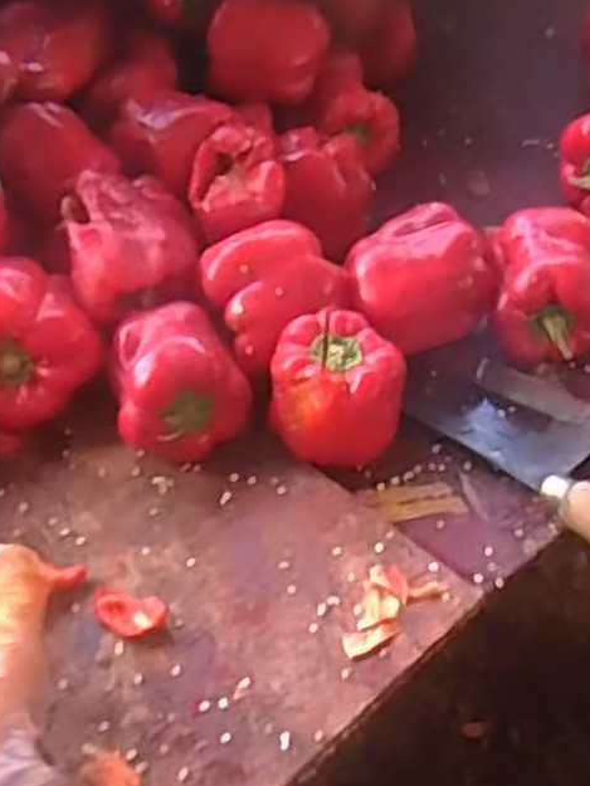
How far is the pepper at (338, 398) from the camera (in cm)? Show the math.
Edges: (338, 308), (338, 468)
True size ≈ 9.5 cm
Size in pixels = 468 - 308 = 160 px
Focal length ≈ 980 px
Depth = focal length * true size / size in pixels = 980 * 9.5 / 160 = 58.2 cm
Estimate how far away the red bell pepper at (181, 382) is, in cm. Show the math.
Edges: (180, 301), (180, 464)
True size ≈ 9.7 cm
Size in pixels = 464 - 301 = 163 px
Depth = focal length * true size / size in pixels = 980 * 9.7 / 163 = 58.3 cm
